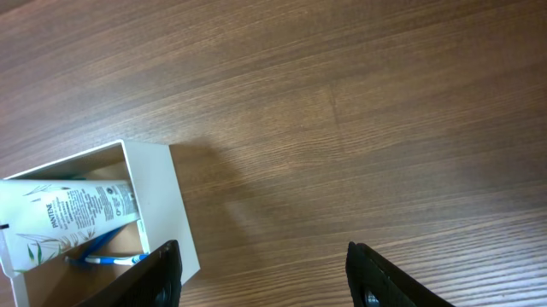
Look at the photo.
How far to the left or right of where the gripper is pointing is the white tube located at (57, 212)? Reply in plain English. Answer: The lateral move that lines the hand up with the white tube located at (57, 212) is 18.7 centimeters left.
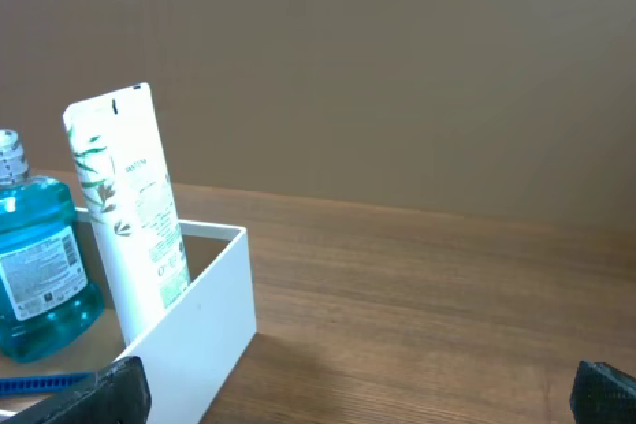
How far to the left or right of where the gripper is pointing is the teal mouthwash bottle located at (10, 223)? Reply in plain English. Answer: The lateral move that lines the hand up with the teal mouthwash bottle located at (10, 223) is 25.2 centimeters left.
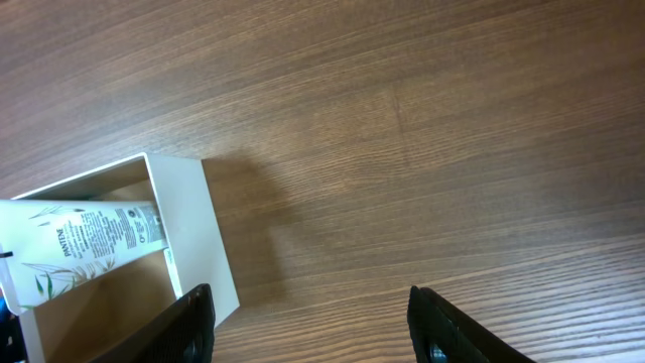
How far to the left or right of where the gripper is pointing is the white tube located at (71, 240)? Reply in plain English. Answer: The lateral move that lines the hand up with the white tube located at (71, 240) is 18.3 centimeters left.
